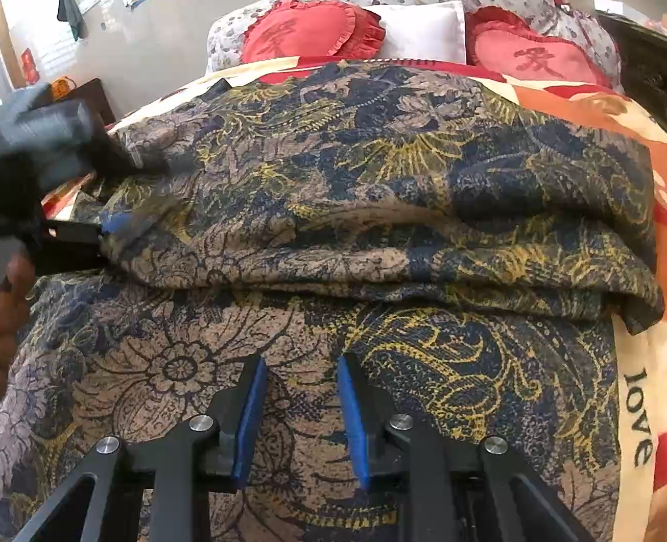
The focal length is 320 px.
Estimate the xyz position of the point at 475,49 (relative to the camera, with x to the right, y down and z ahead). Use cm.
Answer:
(37.4, -56.2, 59.2)

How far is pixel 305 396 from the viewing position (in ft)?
0.36

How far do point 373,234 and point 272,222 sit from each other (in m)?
0.05

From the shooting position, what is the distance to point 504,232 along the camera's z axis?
0.420 ft

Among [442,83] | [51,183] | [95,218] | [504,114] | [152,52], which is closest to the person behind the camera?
[51,183]

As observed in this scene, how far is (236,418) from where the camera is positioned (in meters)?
0.08

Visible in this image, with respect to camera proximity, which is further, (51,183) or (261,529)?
(51,183)

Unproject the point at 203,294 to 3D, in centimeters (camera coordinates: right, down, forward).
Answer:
(-6.7, 1.2, 15.2)

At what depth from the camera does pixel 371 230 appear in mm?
148

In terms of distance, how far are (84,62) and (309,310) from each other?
2.10 m

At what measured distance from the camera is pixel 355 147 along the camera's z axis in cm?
19.2

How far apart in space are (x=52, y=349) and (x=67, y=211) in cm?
22.0

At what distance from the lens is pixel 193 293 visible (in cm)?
15.4

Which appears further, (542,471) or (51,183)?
(51,183)

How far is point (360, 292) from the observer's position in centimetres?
13.3

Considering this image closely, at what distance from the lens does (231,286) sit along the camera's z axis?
0.496ft

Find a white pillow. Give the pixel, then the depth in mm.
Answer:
[422,32], 568 mm

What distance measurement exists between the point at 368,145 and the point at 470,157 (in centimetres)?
6.4
